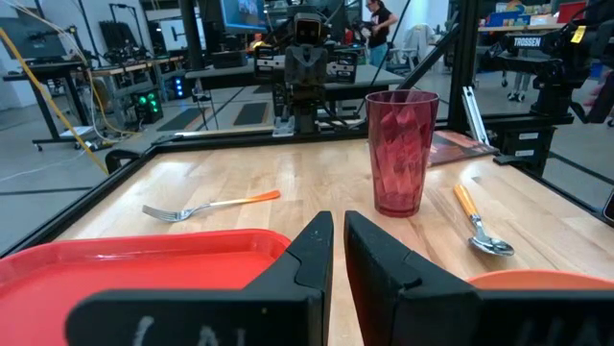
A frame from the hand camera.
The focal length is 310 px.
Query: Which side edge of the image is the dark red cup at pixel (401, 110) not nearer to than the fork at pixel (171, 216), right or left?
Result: left
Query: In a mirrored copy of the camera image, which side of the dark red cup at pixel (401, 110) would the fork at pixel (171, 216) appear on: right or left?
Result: right
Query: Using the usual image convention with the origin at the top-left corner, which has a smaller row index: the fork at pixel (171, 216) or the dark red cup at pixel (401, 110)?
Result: the dark red cup
